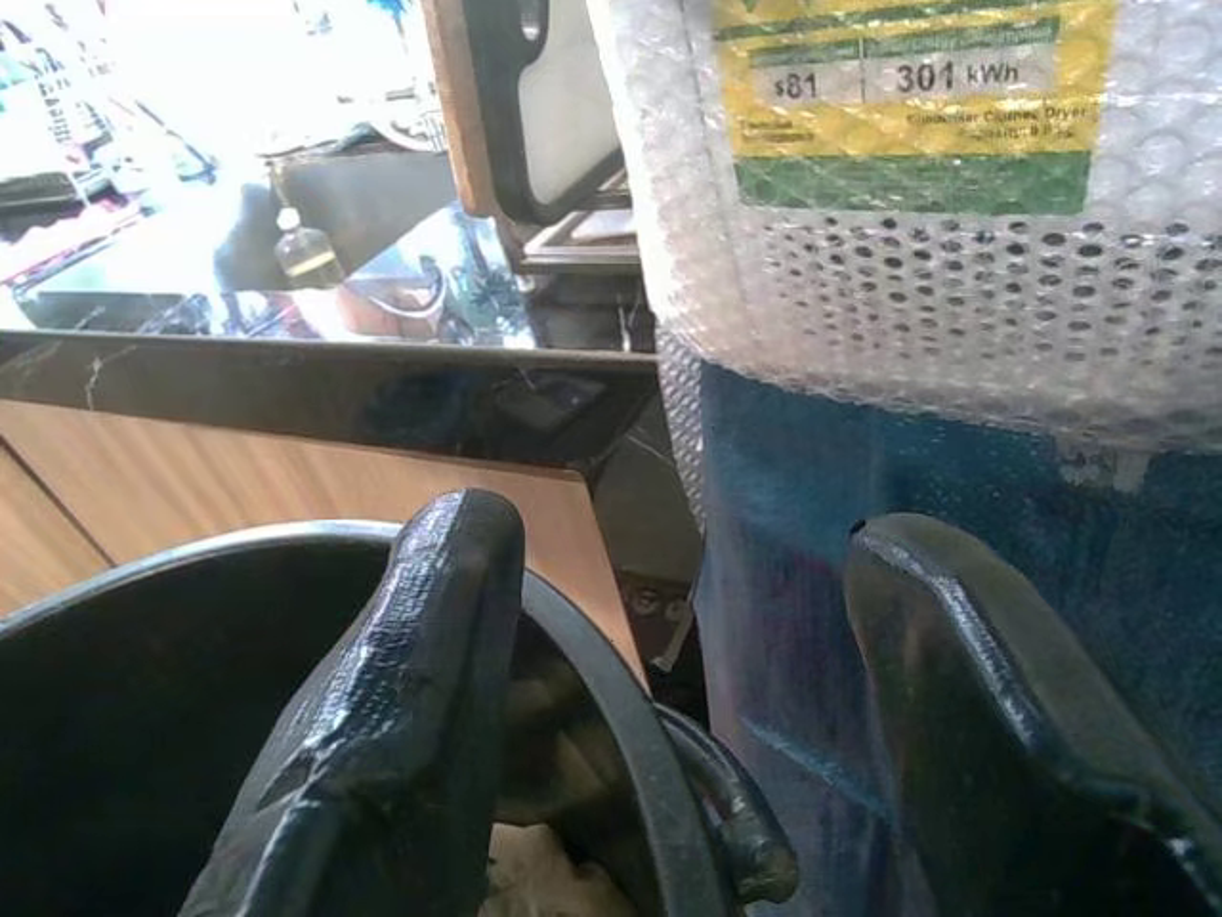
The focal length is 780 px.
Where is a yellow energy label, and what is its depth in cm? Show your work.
Pixel: (936, 106)
Edges: (726, 106), (1100, 106)
Span in pixels = 1100 - 726 = 374 px
Physical span: about 8.1 cm
Distance from the camera = focal length * physical span / span in pixels = 780 * 8.1 / 374 = 16.9 cm
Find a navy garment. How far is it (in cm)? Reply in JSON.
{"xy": [1114, 533], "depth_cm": 21.1}
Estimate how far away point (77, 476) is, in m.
0.972
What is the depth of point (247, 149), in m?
1.177
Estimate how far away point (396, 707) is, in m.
0.061
